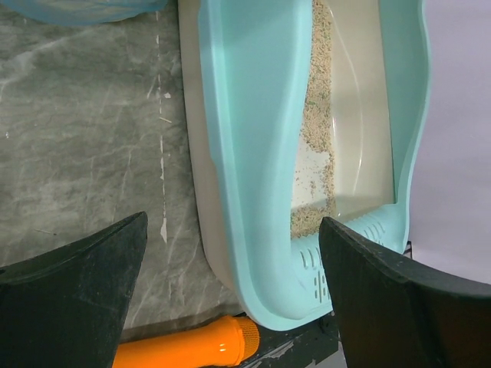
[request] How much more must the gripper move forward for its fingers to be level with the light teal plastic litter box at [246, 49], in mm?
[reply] 146 millimeters
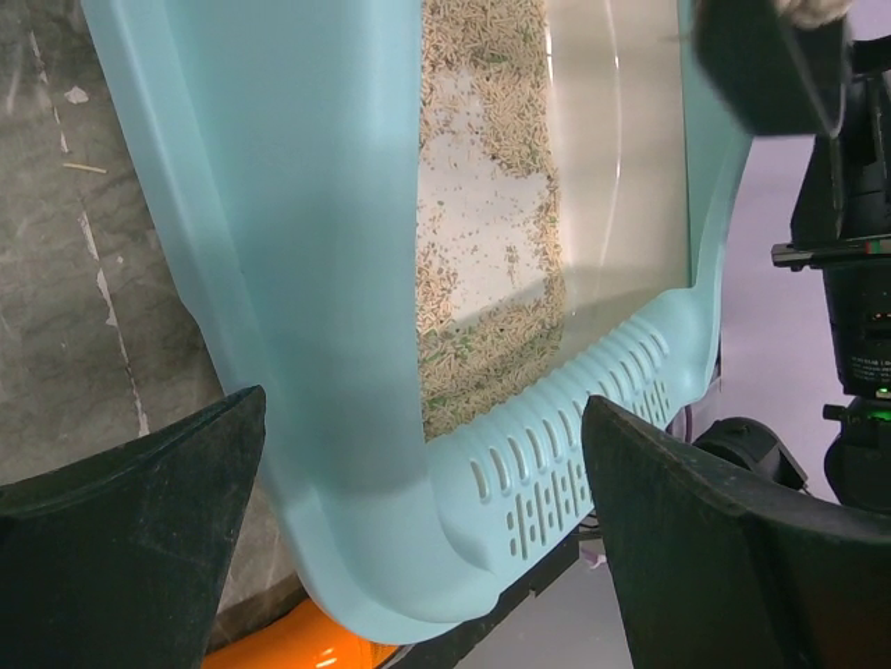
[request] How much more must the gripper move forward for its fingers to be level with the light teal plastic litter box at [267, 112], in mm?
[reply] 44 millimeters
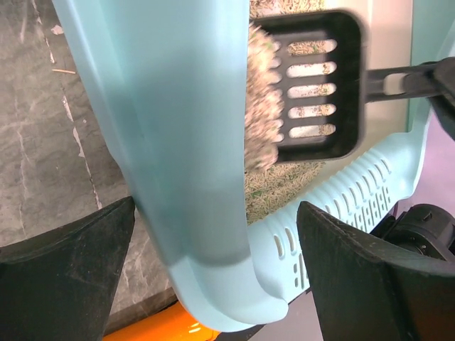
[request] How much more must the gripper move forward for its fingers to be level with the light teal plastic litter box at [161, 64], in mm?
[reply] 17 millimeters
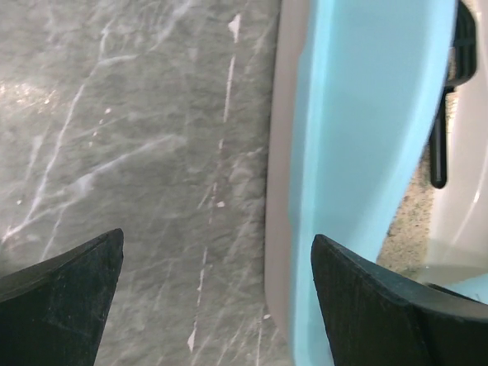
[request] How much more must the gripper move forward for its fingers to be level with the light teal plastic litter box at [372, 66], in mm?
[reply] 109 millimeters
